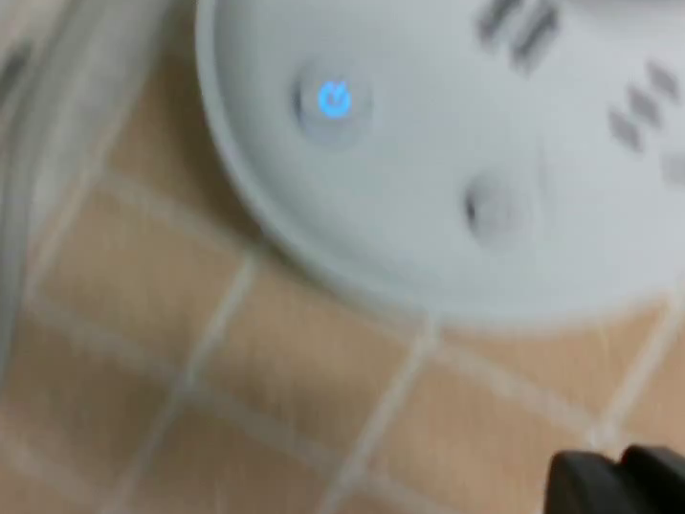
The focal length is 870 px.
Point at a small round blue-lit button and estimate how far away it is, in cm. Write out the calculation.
Pixel: (333, 89)
Endpoints: (329, 145), (337, 66)
Size in the image = √((337 - 329)² + (145 - 66)²) = 79 px
True size ≈ 1.7 cm
Depth = focal length · true size / size in the image = 870 · 1.7 / 79 = 18.7 cm
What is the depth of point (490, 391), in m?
0.219
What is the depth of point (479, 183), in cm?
18.4
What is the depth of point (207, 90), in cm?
19.1
